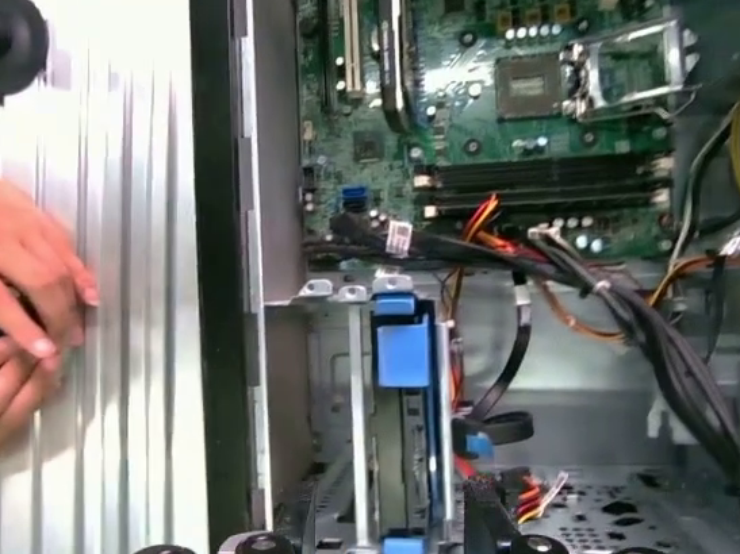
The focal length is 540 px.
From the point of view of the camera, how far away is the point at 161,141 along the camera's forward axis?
421 millimetres

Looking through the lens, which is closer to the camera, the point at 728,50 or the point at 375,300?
the point at 375,300

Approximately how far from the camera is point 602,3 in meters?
0.357

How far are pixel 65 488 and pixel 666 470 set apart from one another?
1.493 ft

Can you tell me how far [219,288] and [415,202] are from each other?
16.9 centimetres

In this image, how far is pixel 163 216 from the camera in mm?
419

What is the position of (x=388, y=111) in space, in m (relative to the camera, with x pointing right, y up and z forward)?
(0.011, 0.095, 0.311)

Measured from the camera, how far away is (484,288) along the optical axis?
0.376 meters

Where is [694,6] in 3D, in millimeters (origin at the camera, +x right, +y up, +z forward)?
(194, 162, 326)

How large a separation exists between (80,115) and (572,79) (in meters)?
0.379

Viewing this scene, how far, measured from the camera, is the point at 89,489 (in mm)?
422

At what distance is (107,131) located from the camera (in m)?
0.429

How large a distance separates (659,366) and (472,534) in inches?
6.69

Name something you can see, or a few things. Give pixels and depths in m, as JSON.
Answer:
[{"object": "slatted table", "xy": [131, 301], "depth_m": 0.421}]

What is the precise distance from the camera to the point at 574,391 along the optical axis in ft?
1.214

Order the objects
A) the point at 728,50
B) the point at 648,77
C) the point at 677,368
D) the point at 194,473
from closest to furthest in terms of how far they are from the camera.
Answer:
the point at 677,368
the point at 728,50
the point at 648,77
the point at 194,473

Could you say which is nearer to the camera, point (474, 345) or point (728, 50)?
point (728, 50)

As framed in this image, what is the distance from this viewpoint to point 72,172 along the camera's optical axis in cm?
43.3
